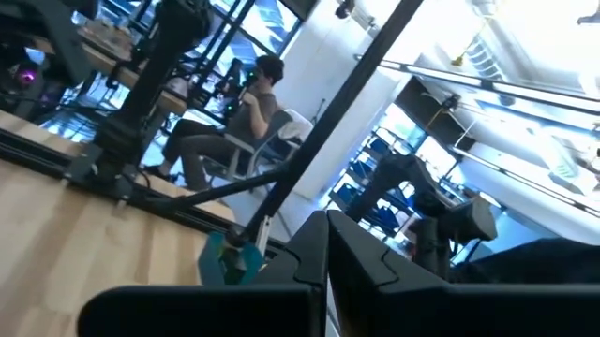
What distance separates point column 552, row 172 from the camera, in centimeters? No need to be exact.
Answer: 432
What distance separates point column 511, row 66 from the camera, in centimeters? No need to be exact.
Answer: 328
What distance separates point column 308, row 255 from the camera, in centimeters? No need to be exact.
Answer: 7
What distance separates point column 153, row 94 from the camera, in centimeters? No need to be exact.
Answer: 58
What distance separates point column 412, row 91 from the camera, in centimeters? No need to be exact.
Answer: 493
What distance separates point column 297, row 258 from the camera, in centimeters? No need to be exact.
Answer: 7
